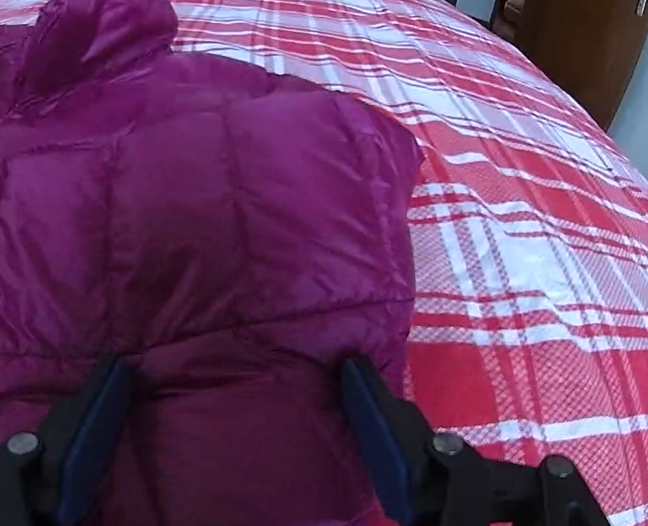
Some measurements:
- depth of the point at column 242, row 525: 80 millimetres
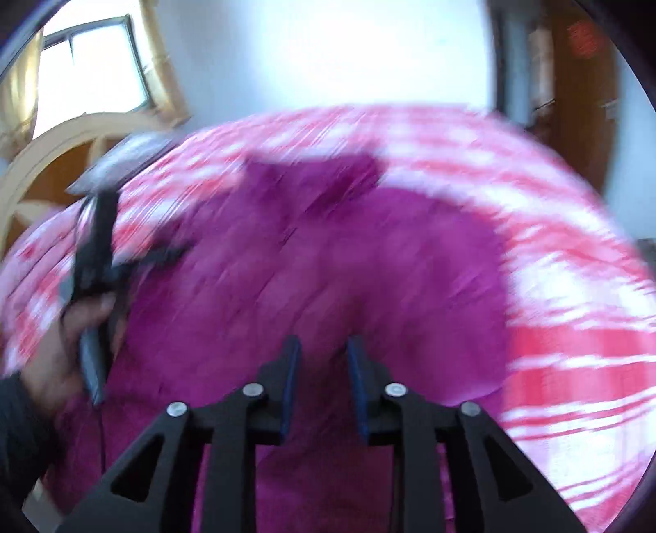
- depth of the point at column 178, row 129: 1522 millimetres
